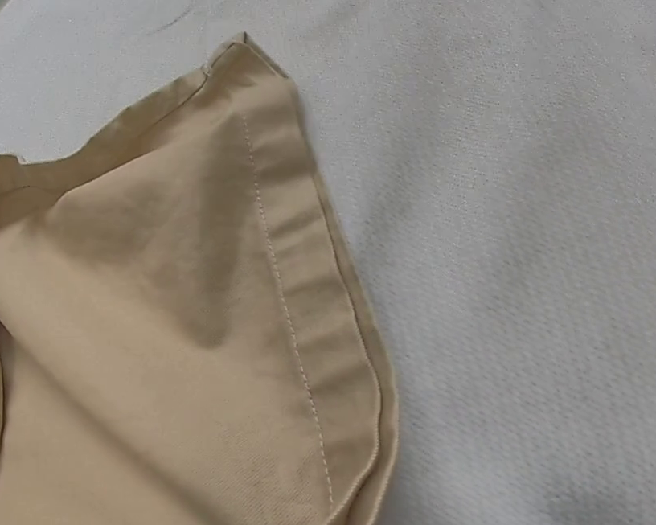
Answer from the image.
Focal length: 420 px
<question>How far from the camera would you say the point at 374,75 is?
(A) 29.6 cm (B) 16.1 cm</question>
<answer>B</answer>
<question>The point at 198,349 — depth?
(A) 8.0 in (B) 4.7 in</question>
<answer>B</answer>
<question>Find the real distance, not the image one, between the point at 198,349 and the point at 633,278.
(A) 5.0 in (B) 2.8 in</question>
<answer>A</answer>
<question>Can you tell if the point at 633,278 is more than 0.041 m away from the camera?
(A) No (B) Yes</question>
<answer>B</answer>
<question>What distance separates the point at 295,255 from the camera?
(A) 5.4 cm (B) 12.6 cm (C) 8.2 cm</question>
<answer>B</answer>
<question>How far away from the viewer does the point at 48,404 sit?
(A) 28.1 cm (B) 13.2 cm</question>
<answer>B</answer>
